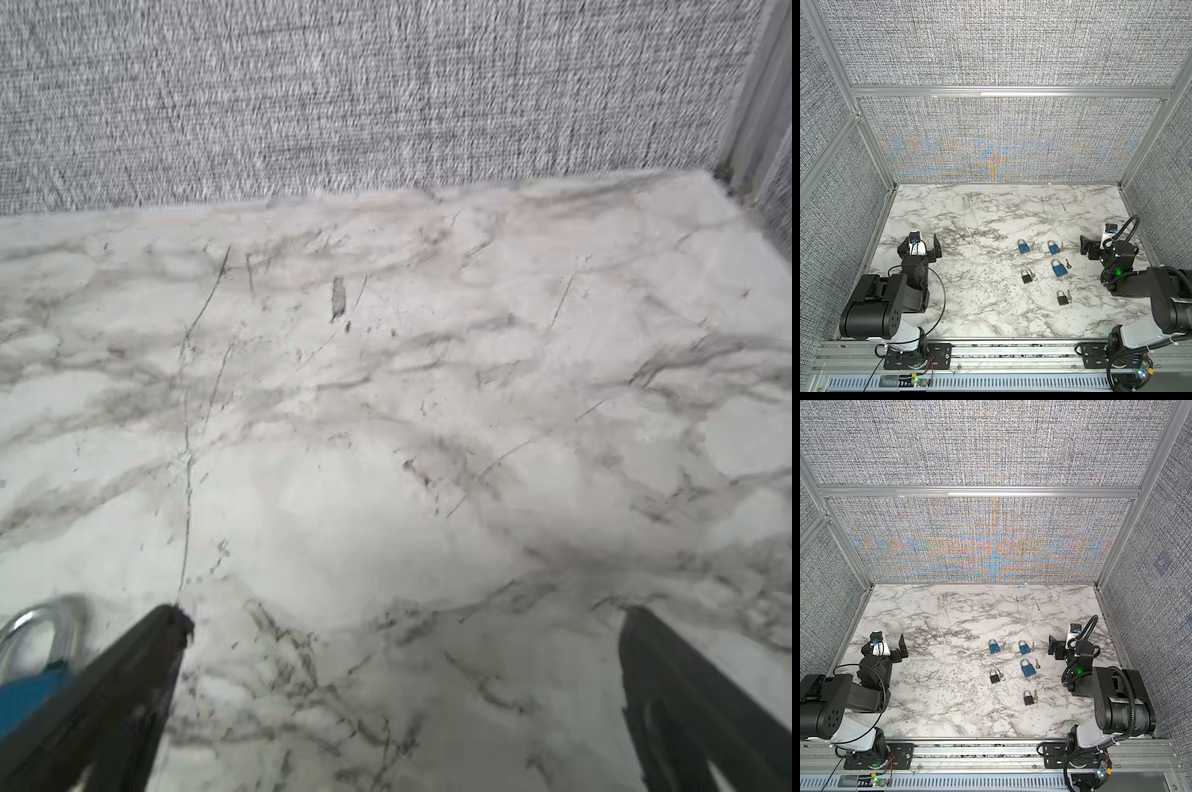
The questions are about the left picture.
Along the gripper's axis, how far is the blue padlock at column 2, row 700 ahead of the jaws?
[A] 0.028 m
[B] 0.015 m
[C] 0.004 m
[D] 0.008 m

[A]

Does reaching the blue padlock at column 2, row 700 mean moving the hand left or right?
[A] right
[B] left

[B]

